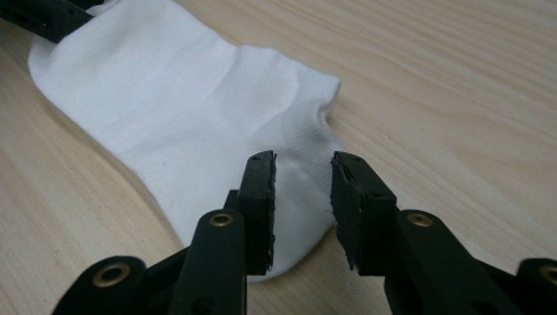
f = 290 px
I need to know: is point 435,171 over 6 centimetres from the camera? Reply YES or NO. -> YES
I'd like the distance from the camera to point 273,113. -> roughly 11.9 centimetres
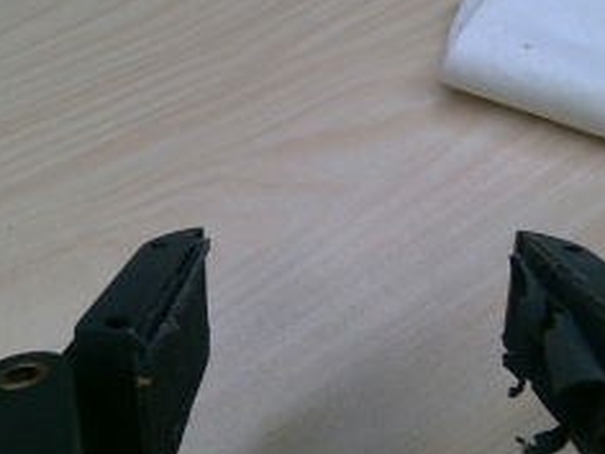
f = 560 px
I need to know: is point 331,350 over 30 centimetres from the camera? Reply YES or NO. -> NO
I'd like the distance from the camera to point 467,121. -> roughly 17.3 centimetres
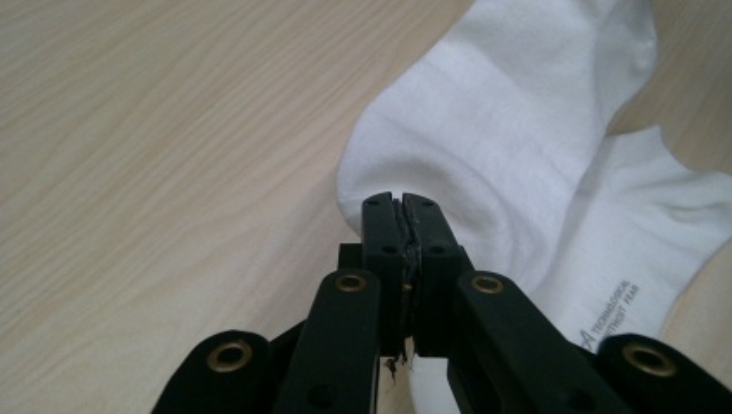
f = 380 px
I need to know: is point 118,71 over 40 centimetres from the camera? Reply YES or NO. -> NO
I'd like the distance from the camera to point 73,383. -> roughly 15.5 centimetres
